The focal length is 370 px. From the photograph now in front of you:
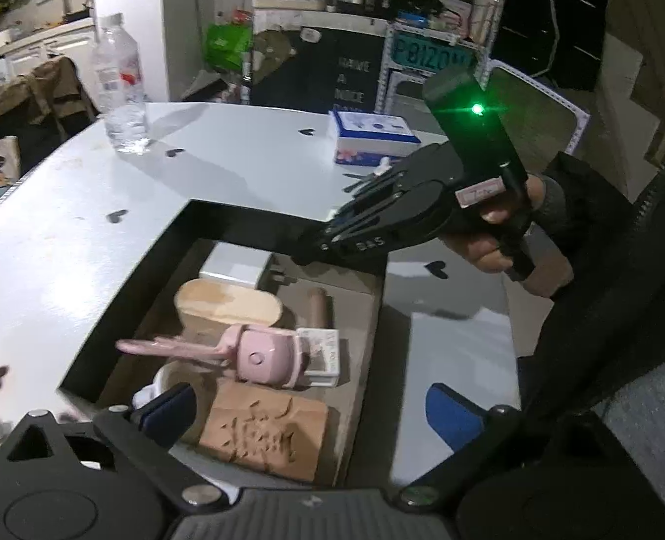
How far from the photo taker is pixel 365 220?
0.824 feet

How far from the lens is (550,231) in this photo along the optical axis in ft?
0.813

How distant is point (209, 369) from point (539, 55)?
1709 millimetres

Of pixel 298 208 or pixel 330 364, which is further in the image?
pixel 298 208

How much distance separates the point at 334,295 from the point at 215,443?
0.554 feet

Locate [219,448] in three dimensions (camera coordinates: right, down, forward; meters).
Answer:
(-0.069, 0.109, 0.201)

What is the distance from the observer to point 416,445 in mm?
240

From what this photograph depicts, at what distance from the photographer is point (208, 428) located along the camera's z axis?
20.9 centimetres

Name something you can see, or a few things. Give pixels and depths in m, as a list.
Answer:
- black box (232, 217): 0.307 m
- carved wooden block (266, 430): 0.214 m

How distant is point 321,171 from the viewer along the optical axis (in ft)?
1.589

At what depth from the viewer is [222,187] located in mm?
439

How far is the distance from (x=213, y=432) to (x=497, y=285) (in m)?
0.313

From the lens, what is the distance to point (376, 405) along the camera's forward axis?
10.27 inches

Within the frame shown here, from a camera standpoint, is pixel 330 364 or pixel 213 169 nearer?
pixel 330 364

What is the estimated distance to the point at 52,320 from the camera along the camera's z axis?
27.1 cm

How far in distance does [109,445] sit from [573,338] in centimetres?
27.2

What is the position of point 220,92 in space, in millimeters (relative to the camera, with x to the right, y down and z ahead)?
(-580, -957, 1755)

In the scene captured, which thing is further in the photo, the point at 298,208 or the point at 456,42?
the point at 456,42
